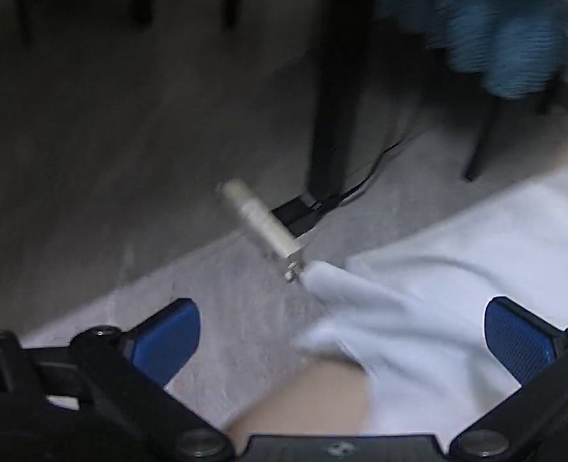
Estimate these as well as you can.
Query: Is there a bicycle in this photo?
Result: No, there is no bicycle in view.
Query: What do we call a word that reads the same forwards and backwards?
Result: A word that reads the same in both directions is called a palindrome.
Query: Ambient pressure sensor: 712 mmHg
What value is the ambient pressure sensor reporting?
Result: The ambient pressure sensor reports 712 mmHg.
Query: Which is closer to where the photo was taken from, point (205, 406) or point (271, 308)? Use a full sentence.
Result: Out of point (205, 406) and point (271, 308), closest to the camera is point (205, 406).
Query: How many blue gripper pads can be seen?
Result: Two blue pads
Query: Which is the more faraway one, the point at (563, 254) or point (265, 313)? Use a full sentence.
Result: Of the point at (563, 254) and point (265, 313), the camera is farther from point (265, 313).
Query: how far behind point (429, 292), depth-wise, is point (112, 6)? (in centimeters) Use a full sentence.
Result: Relative to point (429, 292), point (112, 6) is further back by 101.9cm.
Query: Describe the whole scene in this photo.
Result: A gripper with blue pads reaches in from the bottom of a dim, blurry view of a grey floor. White fabric lies at the right, next to a pale cylindrical object and a dark upright leg with a black cable near its base. Some blue textured fabric hangs at the top right.
